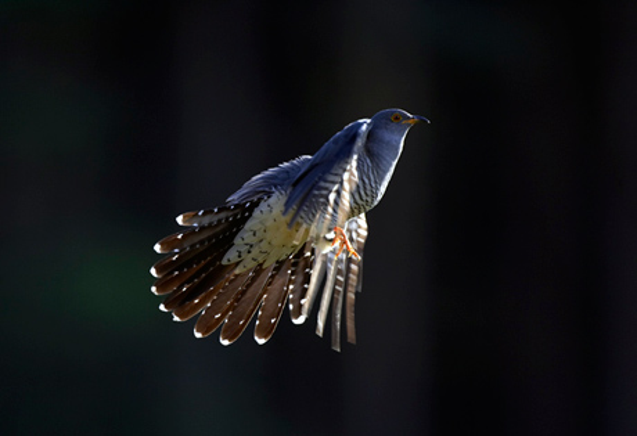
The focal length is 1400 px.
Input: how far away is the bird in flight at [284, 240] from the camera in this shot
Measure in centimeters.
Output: I'd say 131.3 centimeters.
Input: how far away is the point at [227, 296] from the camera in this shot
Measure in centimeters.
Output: I'd say 133.7 centimeters.
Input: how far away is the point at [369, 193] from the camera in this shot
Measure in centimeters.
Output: I'd say 122.6 centimeters.
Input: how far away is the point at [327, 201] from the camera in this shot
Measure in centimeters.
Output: I'd say 120.8 centimeters.
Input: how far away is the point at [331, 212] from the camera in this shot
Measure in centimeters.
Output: I'd say 120.8 centimeters.
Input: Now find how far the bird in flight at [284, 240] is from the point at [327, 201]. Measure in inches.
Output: ~4.6 inches
